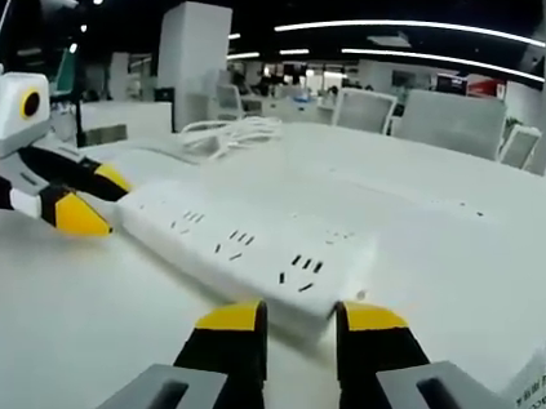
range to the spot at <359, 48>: 410 centimetres
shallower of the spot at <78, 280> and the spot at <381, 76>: the spot at <78, 280>
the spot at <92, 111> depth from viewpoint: 162 centimetres
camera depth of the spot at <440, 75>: 355 centimetres
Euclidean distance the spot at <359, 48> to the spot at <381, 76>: 67 centimetres
